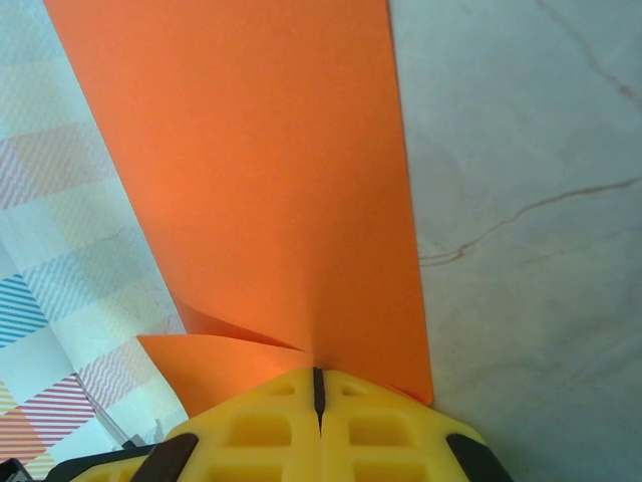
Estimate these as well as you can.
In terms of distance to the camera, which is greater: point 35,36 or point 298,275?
point 35,36

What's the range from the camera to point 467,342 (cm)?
6.1

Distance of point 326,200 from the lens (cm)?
6.7

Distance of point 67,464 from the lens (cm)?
13.8

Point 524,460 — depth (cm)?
6.3

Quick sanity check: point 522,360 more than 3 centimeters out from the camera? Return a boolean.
True

